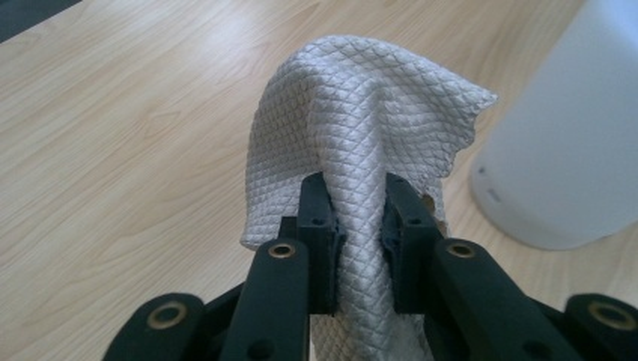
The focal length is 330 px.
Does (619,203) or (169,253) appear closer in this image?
(619,203)

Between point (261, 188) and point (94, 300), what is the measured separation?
13.9cm

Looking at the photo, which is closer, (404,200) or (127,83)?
(404,200)

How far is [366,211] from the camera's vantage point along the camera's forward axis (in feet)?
0.275

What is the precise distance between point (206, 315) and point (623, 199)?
17.7 cm

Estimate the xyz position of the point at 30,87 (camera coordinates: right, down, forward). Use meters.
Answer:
(-0.232, -0.075, 0.261)

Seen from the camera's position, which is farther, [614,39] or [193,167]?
[193,167]

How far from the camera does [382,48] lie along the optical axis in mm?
88

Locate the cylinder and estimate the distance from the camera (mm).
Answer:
[563,151], 148 mm

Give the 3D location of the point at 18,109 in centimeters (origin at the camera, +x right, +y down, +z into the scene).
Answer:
(-23.2, -5.5, 25.0)

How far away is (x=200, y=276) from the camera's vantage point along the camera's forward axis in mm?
189

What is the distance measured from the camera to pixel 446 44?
282 mm

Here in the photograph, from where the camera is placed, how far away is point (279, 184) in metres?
0.115

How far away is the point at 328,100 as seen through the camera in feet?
0.288

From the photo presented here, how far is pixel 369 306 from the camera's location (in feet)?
0.255

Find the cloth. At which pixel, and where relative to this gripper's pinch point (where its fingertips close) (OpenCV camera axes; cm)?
[361, 151], offset (0.2, -1.5, -2.8)

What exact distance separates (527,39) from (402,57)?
0.886 feet

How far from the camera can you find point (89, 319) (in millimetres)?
177

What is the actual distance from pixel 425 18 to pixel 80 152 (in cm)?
30.5
